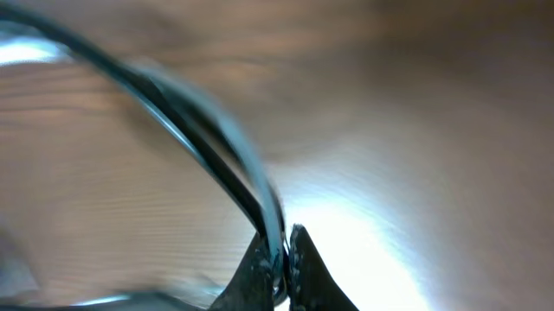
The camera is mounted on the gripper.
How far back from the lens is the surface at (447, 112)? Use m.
0.17
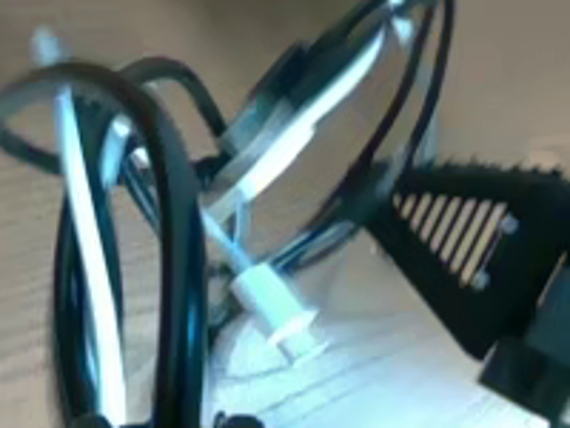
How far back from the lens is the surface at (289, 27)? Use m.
0.48
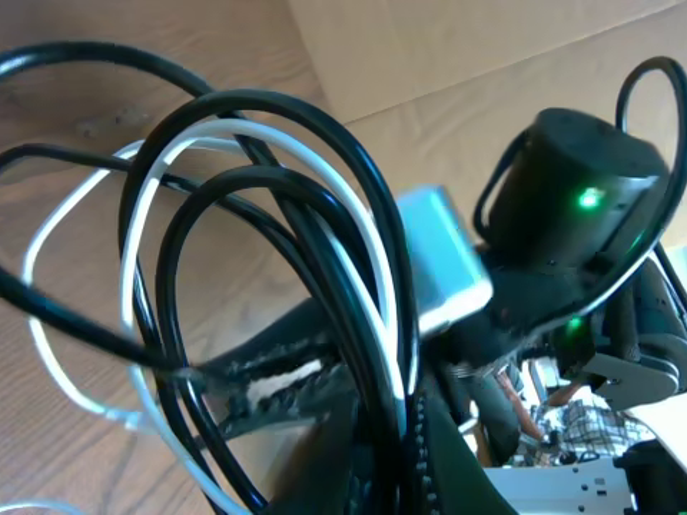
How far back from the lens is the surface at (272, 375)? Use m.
0.18
